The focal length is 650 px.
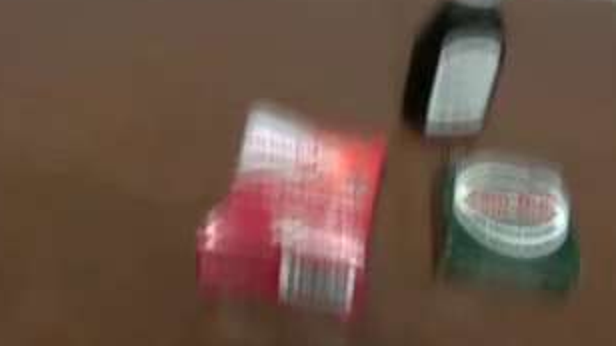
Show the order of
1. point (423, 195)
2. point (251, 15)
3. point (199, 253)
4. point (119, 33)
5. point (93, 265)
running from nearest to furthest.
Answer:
point (199, 253) < point (93, 265) < point (423, 195) < point (119, 33) < point (251, 15)

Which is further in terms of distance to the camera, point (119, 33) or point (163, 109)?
point (119, 33)

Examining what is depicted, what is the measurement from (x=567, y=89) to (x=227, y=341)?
0.293 metres

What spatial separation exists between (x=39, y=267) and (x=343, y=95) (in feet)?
0.653

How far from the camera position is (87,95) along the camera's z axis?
384 millimetres

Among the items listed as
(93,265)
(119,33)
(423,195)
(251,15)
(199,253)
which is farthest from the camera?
(251,15)

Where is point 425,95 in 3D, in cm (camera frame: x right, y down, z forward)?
(6.5, -4.3, 35.7)

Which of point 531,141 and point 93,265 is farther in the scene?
point 531,141

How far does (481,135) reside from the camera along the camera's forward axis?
1.257ft

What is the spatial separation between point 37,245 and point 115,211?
1.45 inches

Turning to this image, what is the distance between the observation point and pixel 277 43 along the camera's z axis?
444 millimetres

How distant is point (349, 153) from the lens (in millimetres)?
302

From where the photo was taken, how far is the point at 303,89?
40.5 cm

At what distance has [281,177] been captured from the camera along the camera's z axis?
11.20 inches

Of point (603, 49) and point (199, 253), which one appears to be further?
point (603, 49)

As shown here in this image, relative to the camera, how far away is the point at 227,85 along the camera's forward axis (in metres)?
0.403

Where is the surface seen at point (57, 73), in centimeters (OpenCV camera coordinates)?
(-14.8, -5.9, 39.9)

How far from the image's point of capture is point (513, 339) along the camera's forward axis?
0.903 ft

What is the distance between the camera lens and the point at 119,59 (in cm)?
41.5

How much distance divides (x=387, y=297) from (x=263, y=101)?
156 mm

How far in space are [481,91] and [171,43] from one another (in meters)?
0.205

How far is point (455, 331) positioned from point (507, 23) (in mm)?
297

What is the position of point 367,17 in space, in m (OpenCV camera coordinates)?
(0.045, -0.116, 0.481)
